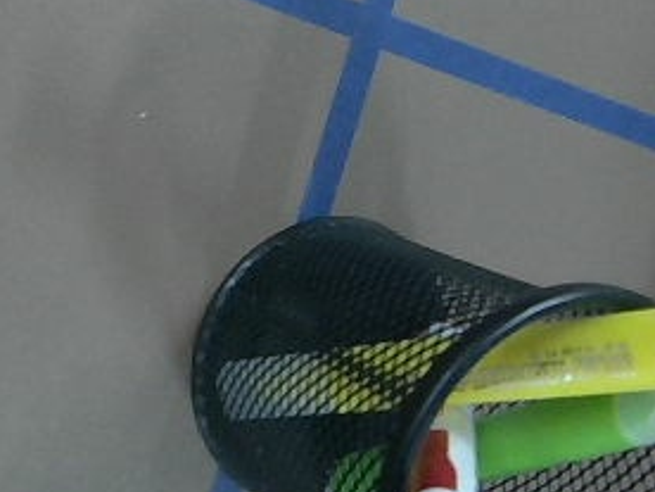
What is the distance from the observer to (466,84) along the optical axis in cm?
32.5

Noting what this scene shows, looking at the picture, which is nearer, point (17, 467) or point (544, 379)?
point (544, 379)

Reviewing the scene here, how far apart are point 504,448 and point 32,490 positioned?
0.117 meters

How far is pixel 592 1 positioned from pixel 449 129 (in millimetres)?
62

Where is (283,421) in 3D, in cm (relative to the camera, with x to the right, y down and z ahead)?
(-1.0, 4.0, 26.0)

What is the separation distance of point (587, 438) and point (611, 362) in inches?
1.05

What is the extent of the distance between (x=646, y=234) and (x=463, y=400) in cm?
15.4

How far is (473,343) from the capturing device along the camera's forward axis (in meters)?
0.219

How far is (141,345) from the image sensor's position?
287 millimetres

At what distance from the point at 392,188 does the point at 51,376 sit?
11.0 cm

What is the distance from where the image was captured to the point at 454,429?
244 millimetres

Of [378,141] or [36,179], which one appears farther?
[378,141]

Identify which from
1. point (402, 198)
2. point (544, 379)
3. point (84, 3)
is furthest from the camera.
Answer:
point (402, 198)

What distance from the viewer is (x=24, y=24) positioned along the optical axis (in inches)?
10.02

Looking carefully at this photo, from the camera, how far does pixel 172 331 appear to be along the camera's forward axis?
0.956 feet

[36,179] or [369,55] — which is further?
[369,55]

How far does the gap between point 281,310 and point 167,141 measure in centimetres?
5.2

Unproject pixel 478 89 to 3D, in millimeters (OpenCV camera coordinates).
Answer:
(43, -46, 327)

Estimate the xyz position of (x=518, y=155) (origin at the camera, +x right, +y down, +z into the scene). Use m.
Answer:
(0.056, -0.027, 0.339)

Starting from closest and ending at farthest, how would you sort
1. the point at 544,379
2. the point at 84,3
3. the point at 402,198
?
the point at 544,379 < the point at 84,3 < the point at 402,198

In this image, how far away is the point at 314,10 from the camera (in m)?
0.294

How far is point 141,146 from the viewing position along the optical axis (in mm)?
276

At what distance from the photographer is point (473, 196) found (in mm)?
334
